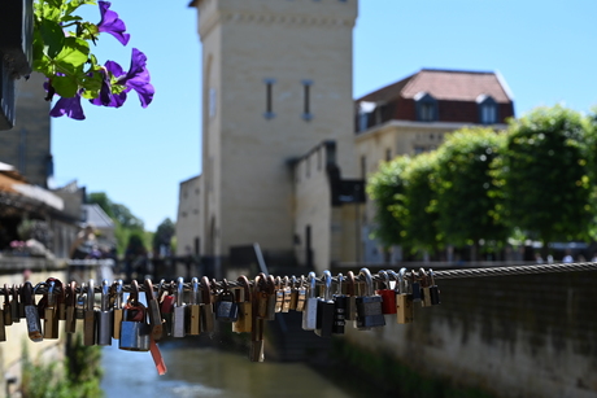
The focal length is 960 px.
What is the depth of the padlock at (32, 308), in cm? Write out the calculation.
Endpoints: (25, 282), (36, 341)
Actual span ≈ 16.8 cm
Span in pixels = √((36 - 25)² + (341 - 282)²) = 60 px
Depth = focal length · actual span / span in pixels = 960 · 16.8 / 60 = 268.8 cm
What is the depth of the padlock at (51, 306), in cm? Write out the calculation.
Endpoints: (51, 280), (51, 339)
Actual span ≈ 16.6 cm
Span in pixels = 339 - 280 = 59 px
Depth = focal length · actual span / span in pixels = 960 · 16.6 / 59 = 270.1 cm
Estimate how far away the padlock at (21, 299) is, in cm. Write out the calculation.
Endpoints: (21, 284), (22, 318)
Actual span ≈ 9.7 cm
Span in pixels = √((22 - 21)² + (318 - 284)²) = 34 px
Depth = focal length · actual span / span in pixels = 960 · 9.7 / 34 = 273.9 cm
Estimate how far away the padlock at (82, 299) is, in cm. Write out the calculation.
Endpoints: (82, 283), (80, 319)
Actual span ≈ 10.4 cm
Span in pixels = √((82 - 80)² + (319 - 283)²) = 36 px
Depth = focal length · actual span / span in pixels = 960 · 10.4 / 36 = 277.3 cm
